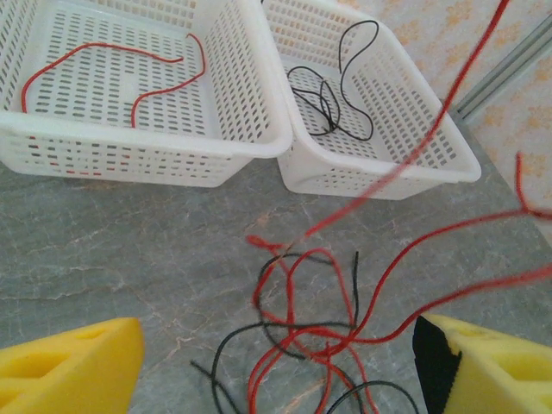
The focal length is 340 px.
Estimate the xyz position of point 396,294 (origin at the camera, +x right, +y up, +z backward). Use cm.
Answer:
(14.4, -10.0, -39.0)

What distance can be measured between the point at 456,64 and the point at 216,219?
649 mm

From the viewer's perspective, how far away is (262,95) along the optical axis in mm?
339

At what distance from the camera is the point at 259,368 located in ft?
0.93

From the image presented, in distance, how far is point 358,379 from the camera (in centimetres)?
31.5

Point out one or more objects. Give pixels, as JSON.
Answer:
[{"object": "black cable", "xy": [332, 95]}]

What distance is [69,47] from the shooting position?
389mm

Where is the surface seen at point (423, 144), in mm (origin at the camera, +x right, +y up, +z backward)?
(214, 90, -478)

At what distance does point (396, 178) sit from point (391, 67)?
0.26 meters

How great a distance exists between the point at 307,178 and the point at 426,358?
0.938 ft

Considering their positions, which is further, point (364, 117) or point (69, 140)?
point (364, 117)

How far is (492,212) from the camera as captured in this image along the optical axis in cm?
58.3

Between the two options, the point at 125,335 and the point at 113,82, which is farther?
the point at 113,82

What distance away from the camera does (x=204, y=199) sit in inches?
14.05

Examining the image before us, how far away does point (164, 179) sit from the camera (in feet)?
1.05

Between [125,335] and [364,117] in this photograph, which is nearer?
[125,335]

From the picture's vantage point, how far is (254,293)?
0.32 meters

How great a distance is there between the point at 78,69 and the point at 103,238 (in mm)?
212
